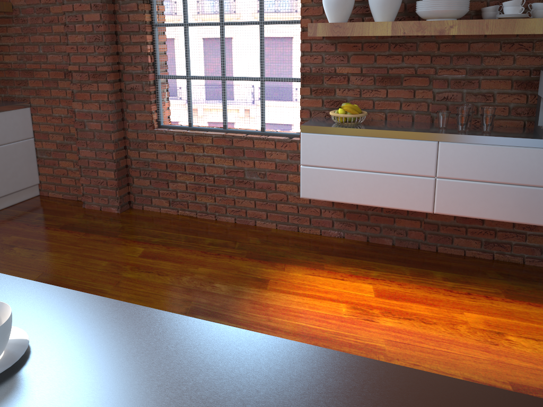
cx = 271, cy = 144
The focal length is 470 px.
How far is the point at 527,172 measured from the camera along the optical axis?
8.17 ft

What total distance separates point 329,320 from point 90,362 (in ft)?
5.94

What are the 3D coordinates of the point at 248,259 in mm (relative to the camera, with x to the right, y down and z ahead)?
(-145, 743, 3011)

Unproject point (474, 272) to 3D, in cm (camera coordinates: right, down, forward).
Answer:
(123, 77, 283)

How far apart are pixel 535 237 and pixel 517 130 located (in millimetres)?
718

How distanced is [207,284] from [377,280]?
1.00 metres

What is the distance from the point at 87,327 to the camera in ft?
2.69

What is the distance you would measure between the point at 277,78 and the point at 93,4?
1508 mm

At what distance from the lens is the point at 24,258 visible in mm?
3058

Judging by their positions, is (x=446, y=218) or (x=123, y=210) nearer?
(x=446, y=218)

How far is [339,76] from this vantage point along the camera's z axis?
10.2ft

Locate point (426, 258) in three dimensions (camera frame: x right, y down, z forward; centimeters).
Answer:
(100, 73, 300)

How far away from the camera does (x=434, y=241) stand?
10.1 ft

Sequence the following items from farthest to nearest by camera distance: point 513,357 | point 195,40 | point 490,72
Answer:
point 195,40 → point 490,72 → point 513,357

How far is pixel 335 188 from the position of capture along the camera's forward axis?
2.90 meters

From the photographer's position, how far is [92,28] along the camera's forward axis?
11.7 feet

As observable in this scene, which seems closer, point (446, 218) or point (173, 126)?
point (446, 218)

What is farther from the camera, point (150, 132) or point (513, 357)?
point (150, 132)

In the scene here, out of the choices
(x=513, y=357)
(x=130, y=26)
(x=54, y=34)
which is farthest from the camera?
(x=54, y=34)

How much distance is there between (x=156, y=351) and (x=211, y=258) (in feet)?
7.64

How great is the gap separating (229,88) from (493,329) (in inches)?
213

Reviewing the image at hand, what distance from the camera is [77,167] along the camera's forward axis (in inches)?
161

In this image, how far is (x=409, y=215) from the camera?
10.3 ft
